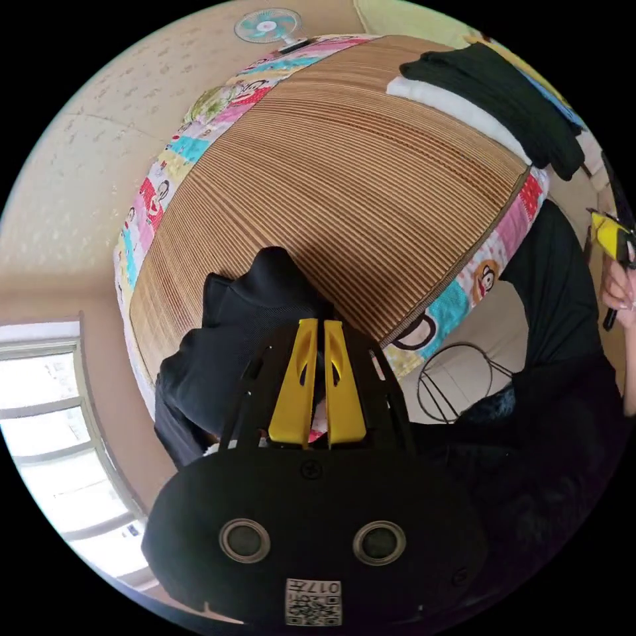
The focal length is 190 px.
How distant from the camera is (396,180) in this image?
24.9 centimetres

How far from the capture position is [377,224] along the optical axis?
0.272m

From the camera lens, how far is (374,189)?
256mm
